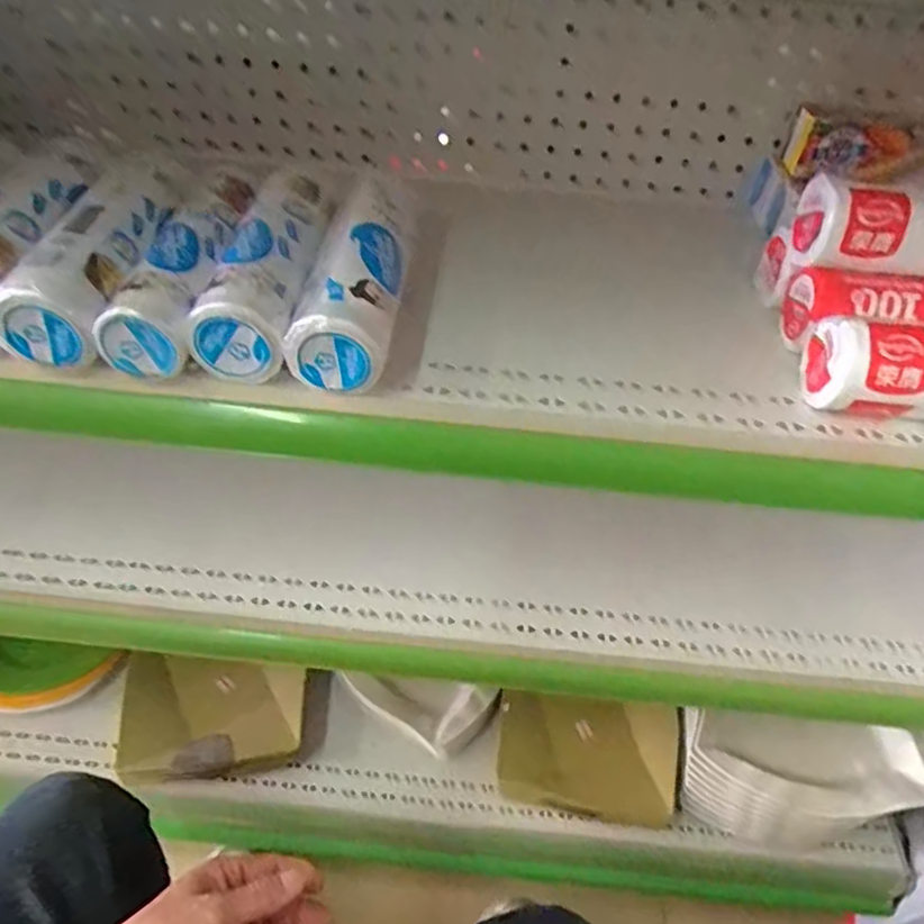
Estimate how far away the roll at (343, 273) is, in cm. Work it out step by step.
Opposite edges: (402, 185), (321, 391)
Actual span ≈ 14.6 cm
Apparent span = sqrt((402 - 321)^2 + (391 - 185)^2) = 221 px
Focal length ≈ 690 px
Depth = focal length * actual span / apparent span = 690 * 14.6 / 221 = 45.6 cm
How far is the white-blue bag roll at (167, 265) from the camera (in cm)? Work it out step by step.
Opposite edges: (218, 167), (134, 377)
Actual span ≈ 15.1 cm
Apparent span = sqrt((218 - 134)^2 + (377 - 167)^2) = 226 px
Depth = focal length * actual span / apparent span = 690 * 15.1 / 226 = 46.1 cm
